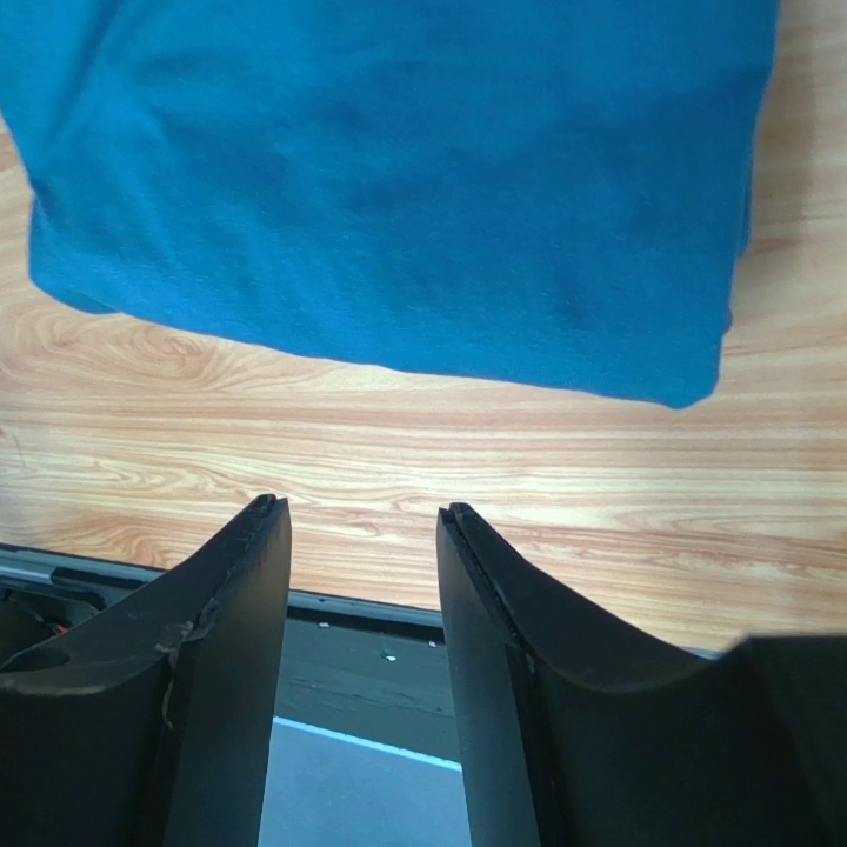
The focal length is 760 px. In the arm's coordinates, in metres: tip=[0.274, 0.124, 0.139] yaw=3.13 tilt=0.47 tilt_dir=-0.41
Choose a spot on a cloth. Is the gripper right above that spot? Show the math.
Cloth: at (401, 184)
Spot straight below the gripper: (493, 302)
Offset right in the picture ~ -0.031 m
Offset up in the picture ~ 0.025 m
Picture right, in the arm's axes = (cos(yaw), sin(yaw)) = (cos(3.13), sin(3.13)) = (-1.000, 0.012)
Picture up, in the arm's axes = (-sin(yaw), cos(yaw)) = (-0.012, -1.000)
Move = offset right * picture right + offset up * picture up = -0.031 * (-1.000, 0.012) + 0.025 * (-0.012, -1.000) = (0.031, -0.025) m
New position = tip + move = (0.274, 0.124) + (0.031, -0.025) = (0.305, 0.099) m
Distance to move = sqrt(0.031**2 + (-0.025)**2) = 0.040 m
Lined up (within 0.02 m)? 0.040 >= 0.02, so no
